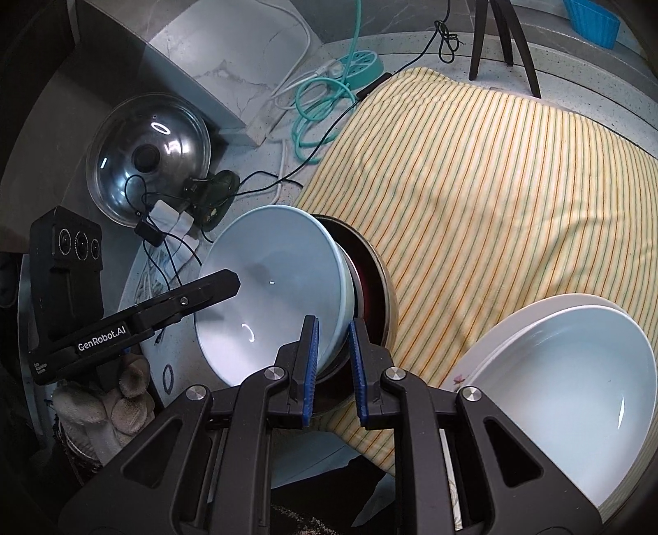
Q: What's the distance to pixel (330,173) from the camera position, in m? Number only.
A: 0.266
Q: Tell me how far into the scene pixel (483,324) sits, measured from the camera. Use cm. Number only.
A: 14.8
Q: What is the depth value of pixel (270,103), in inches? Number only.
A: 15.9
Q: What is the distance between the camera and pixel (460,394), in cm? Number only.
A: 6.5
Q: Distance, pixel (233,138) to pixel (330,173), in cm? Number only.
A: 32.1
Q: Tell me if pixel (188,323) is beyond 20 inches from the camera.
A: No.
